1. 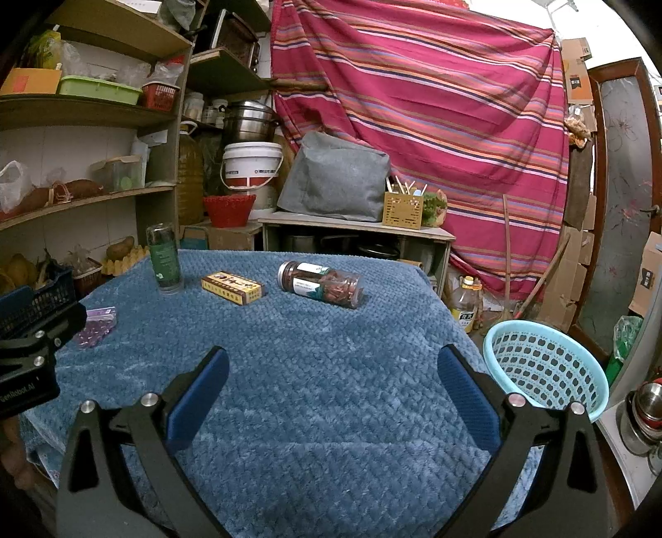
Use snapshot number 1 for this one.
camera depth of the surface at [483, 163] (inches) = 44.7
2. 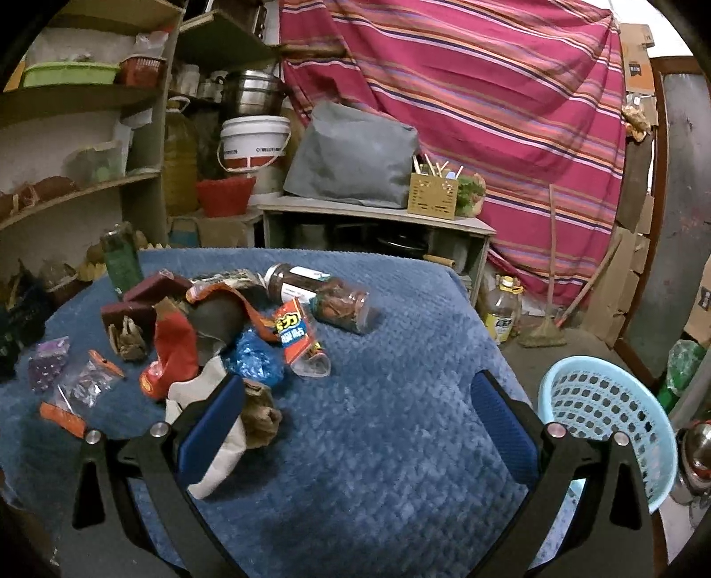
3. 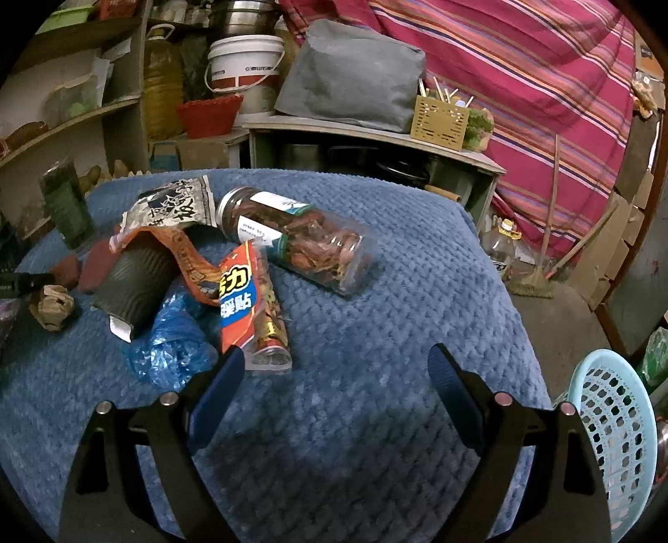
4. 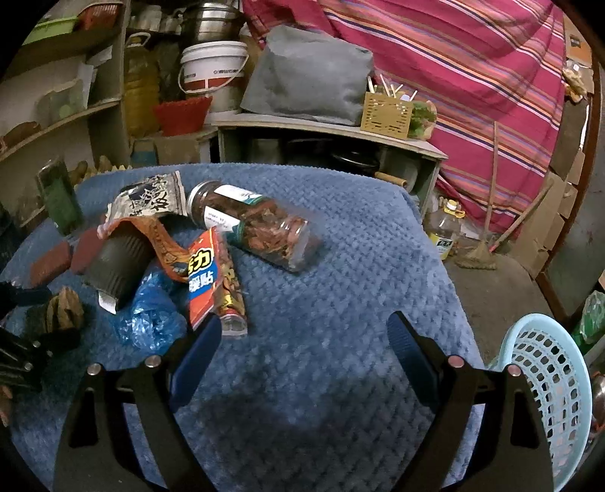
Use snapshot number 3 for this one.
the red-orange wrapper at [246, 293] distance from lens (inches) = 6.2
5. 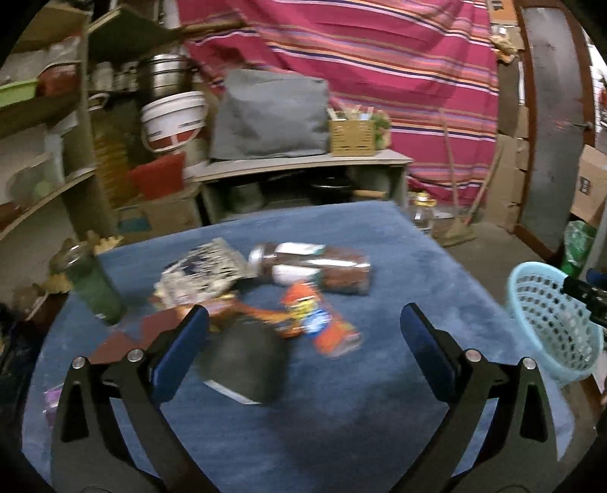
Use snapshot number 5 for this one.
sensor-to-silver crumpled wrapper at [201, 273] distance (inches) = 11.3
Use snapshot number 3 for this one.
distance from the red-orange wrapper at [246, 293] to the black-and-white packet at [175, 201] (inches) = 6.5
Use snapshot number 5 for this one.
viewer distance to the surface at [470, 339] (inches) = 7.7
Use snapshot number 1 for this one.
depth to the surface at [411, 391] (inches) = 9.4
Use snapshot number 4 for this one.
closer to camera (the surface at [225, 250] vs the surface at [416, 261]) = surface at [225, 250]
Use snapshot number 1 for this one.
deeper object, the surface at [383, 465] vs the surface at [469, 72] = surface at [469, 72]
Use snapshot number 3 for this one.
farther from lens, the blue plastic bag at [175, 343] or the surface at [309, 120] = surface at [309, 120]
